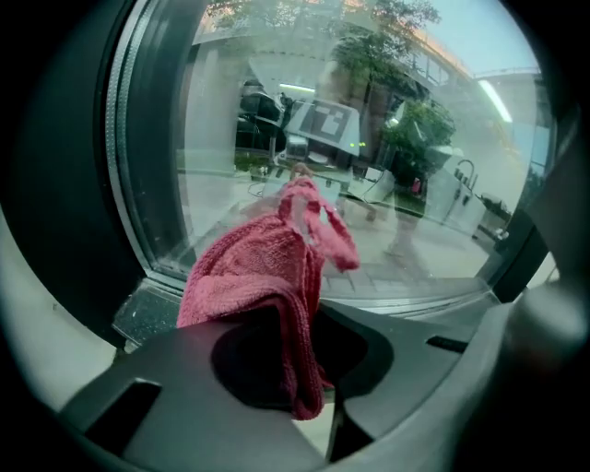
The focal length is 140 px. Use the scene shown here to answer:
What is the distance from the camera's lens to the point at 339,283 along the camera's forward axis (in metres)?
0.49

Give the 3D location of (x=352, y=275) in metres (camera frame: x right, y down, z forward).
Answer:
(0.229, 0.172, 0.532)

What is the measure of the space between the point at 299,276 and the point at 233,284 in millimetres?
38

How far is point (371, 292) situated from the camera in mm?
473

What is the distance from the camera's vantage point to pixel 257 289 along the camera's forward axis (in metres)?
0.07

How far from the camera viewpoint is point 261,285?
0.07m

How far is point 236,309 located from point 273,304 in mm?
20

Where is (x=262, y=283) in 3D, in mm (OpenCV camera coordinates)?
(-18, 27, 72)

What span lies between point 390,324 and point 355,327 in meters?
0.02

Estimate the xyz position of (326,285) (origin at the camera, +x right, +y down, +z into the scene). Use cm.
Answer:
(11.0, 19.1, 48.2)

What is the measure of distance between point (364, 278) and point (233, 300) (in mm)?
576

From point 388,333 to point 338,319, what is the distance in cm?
2.6

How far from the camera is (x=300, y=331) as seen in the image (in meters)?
0.07

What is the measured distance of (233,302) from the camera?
0.210ft

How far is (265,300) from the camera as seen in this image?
0.07 m

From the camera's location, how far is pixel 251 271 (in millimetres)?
80

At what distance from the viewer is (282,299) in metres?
0.07
